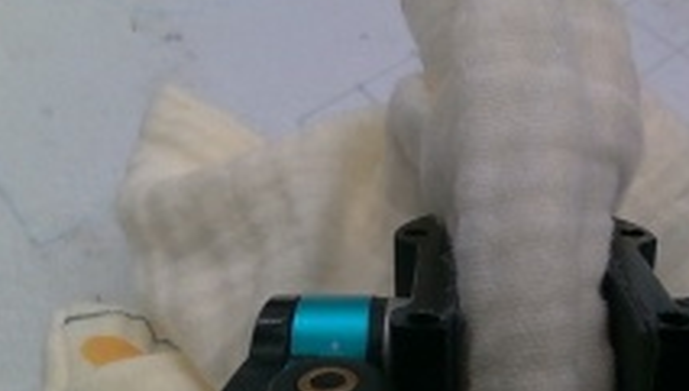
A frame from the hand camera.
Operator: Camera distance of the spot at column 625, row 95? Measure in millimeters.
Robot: 120
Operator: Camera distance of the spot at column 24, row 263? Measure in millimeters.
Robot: 178
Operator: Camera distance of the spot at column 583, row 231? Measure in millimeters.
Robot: 93
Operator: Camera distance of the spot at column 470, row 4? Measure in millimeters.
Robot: 118
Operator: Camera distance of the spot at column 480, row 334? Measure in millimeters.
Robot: 86
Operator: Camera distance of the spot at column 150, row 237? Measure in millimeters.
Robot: 170
